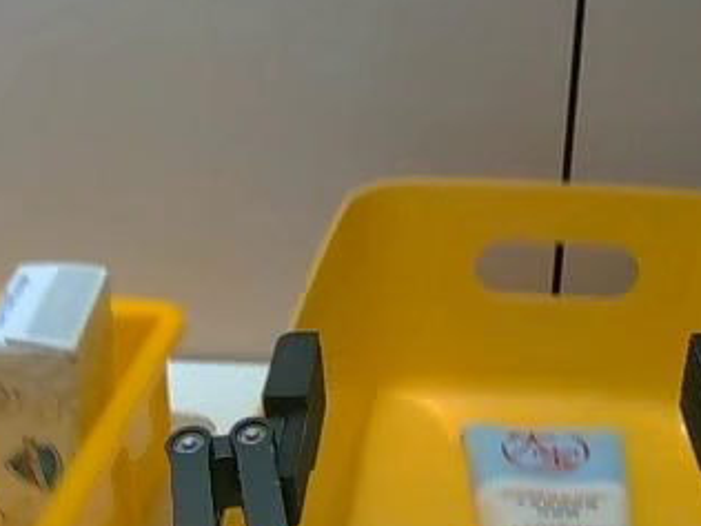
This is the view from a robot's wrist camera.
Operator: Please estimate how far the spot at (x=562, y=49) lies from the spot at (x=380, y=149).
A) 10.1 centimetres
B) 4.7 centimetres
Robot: A
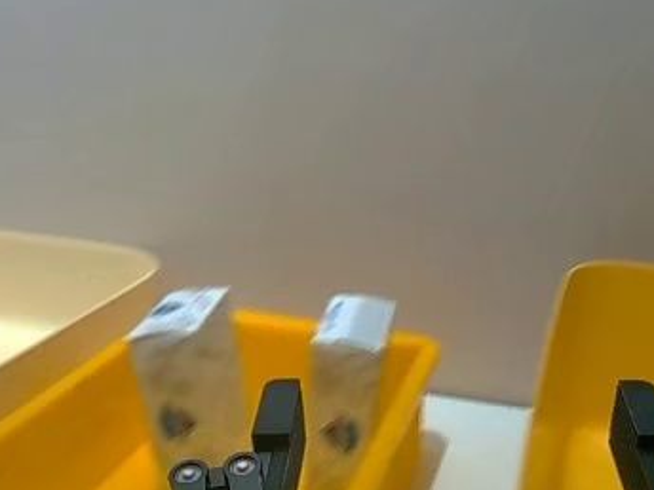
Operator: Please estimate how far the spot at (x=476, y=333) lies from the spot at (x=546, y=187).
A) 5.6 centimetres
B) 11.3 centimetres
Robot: B
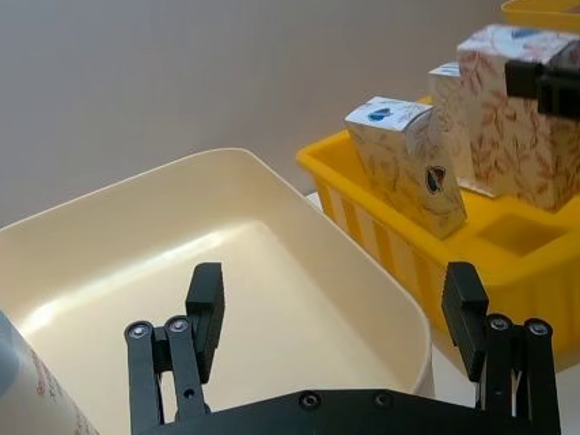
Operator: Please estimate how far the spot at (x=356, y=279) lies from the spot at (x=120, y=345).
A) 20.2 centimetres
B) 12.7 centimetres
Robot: A
